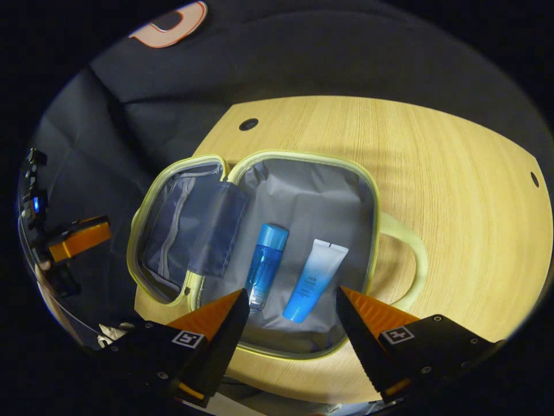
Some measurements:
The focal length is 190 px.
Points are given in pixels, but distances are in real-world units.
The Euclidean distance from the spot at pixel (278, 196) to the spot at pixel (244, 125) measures 30 cm.
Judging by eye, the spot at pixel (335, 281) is 21 cm from the camera.
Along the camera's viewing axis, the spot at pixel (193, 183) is 35 cm out.
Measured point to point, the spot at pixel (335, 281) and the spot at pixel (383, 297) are 8 cm apart.
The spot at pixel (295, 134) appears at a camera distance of 37 cm.
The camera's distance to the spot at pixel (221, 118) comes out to 52 cm.
